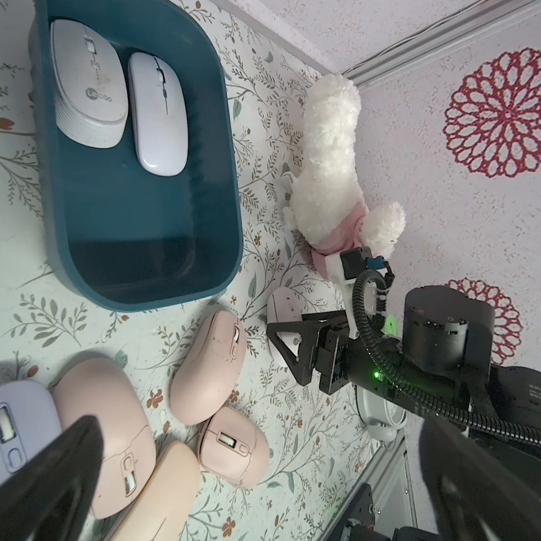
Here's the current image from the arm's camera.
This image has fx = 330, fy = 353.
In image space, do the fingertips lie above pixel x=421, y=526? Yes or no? yes
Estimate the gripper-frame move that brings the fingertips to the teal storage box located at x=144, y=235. left: 114 millimetres, down: 42 millimetres and forward: 215 millimetres
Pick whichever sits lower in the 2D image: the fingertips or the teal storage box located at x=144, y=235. the fingertips
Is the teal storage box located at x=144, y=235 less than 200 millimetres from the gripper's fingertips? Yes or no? no
